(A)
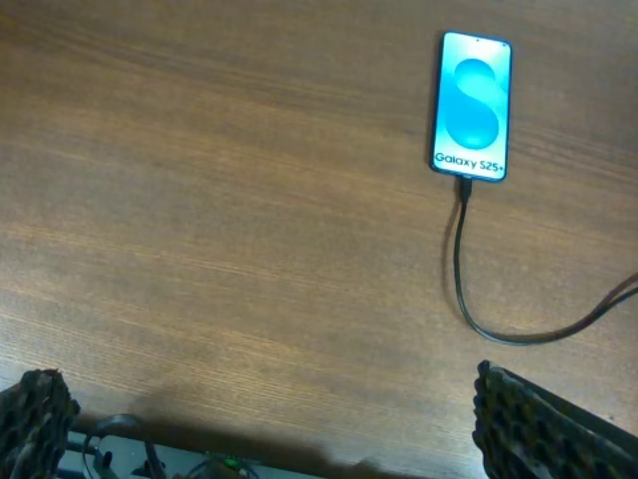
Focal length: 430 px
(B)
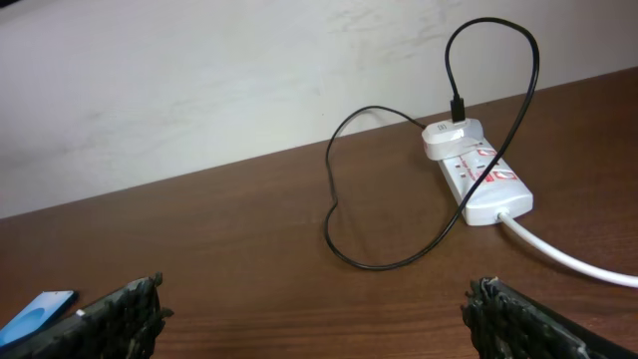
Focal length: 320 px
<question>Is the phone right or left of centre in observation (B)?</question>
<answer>left</answer>
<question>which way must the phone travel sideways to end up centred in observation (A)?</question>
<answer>left</answer>
